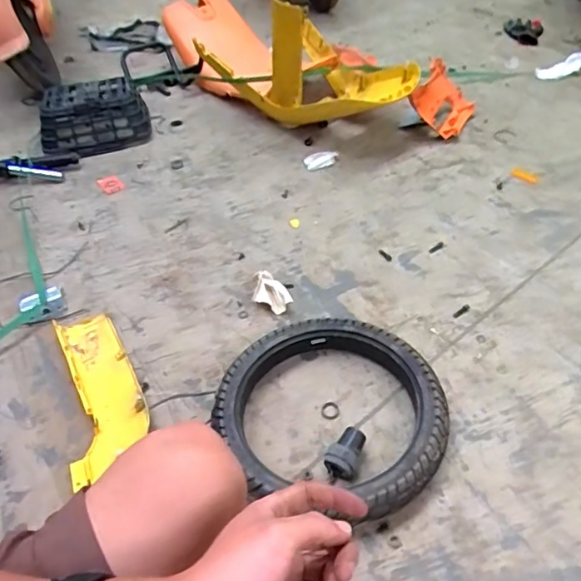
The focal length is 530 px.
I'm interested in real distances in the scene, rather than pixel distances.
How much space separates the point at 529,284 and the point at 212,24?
3.751 feet

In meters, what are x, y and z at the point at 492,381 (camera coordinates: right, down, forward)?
(0.353, 0.159, 0.922)

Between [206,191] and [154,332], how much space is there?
0.42m

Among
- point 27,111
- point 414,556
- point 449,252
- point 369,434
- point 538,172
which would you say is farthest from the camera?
point 27,111

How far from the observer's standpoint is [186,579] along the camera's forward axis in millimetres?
309

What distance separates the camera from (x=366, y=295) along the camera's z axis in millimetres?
1076

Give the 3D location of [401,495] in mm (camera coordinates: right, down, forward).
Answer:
(155, 286, 736)

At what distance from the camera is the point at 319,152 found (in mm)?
1404

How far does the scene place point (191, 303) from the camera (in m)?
1.08

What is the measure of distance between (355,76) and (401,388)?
3.509 feet

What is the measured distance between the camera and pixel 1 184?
1335mm

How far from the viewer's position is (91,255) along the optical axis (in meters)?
1.16

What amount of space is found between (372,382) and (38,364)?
616 mm

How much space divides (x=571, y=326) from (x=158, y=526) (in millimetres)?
879

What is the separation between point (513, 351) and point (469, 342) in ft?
0.26

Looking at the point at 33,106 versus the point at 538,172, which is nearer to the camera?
the point at 538,172

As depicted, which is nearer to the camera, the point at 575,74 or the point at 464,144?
the point at 464,144

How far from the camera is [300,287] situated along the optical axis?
3.586 feet

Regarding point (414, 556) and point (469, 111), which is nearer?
point (414, 556)

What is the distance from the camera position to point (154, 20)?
1.78 meters

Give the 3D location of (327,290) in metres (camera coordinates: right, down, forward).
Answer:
(0.076, 0.001, 1.082)

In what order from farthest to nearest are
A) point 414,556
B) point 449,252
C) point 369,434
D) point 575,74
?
1. point 575,74
2. point 449,252
3. point 369,434
4. point 414,556

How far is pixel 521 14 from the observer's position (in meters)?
2.00
